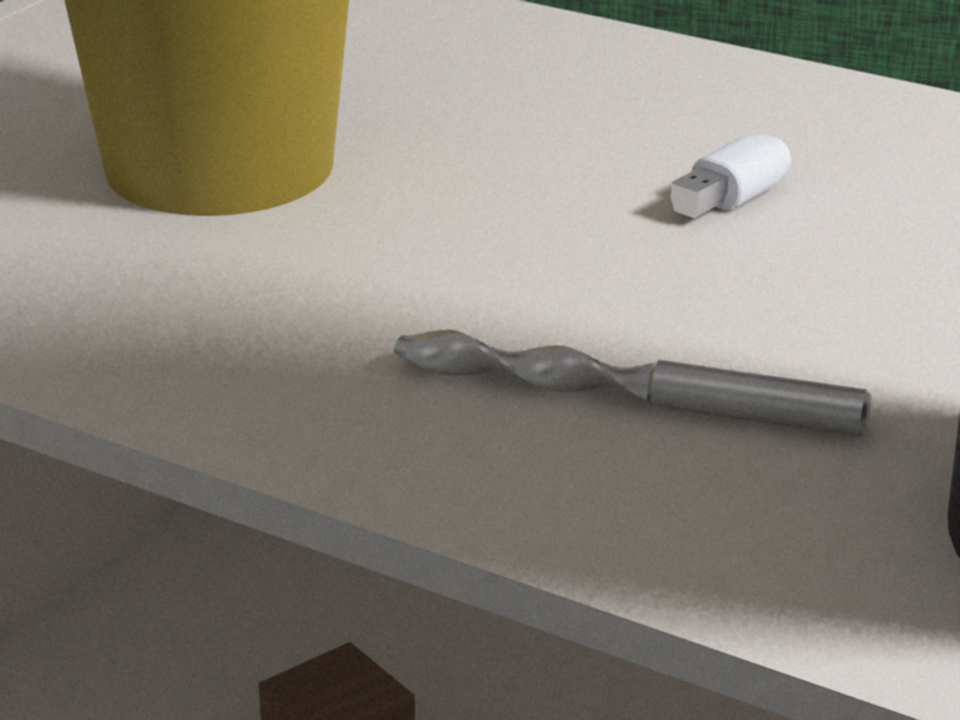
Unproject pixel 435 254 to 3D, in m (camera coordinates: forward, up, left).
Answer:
(0.518, 0.024, 0.010)

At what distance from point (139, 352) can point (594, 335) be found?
0.097m

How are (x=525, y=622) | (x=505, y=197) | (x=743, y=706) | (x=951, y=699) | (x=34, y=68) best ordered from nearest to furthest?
(x=951, y=699) → (x=525, y=622) → (x=505, y=197) → (x=34, y=68) → (x=743, y=706)

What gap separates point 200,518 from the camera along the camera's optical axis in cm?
78.7

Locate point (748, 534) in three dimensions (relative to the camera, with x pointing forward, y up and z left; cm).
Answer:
(41.8, -3.2, -5.0)

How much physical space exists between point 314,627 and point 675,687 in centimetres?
11.9

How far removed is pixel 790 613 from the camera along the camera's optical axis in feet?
1.299

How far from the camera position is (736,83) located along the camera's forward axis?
0.606m

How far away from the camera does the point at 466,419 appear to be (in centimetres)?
45.4

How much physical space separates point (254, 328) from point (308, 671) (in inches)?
7.73

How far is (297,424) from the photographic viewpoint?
452 mm

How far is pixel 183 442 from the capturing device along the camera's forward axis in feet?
1.465

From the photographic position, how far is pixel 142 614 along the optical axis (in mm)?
737

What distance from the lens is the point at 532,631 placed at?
72.9 centimetres

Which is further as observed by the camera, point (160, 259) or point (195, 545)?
point (195, 545)

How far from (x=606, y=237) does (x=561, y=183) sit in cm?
3.1

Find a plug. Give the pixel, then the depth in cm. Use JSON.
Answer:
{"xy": [731, 175], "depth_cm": 53.1}

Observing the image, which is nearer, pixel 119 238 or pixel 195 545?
pixel 119 238
